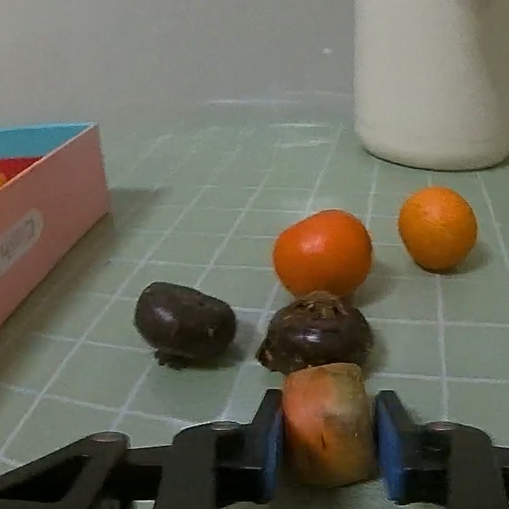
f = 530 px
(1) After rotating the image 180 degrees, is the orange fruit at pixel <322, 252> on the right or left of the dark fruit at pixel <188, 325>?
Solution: Left.
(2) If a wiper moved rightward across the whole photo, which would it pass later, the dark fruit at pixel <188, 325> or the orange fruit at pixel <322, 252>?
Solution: The orange fruit.
